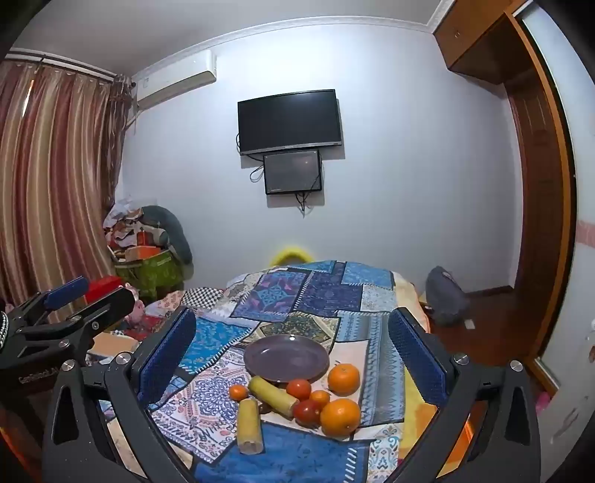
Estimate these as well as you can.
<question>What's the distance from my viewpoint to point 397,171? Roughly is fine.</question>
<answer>Around 1463 mm.</answer>
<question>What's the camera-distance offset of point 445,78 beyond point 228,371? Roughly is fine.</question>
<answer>Estimated 744 mm.</answer>
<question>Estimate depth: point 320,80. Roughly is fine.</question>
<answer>Somewhere near 1392 mm.</answer>
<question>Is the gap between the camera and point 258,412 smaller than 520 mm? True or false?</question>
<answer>True.</answer>
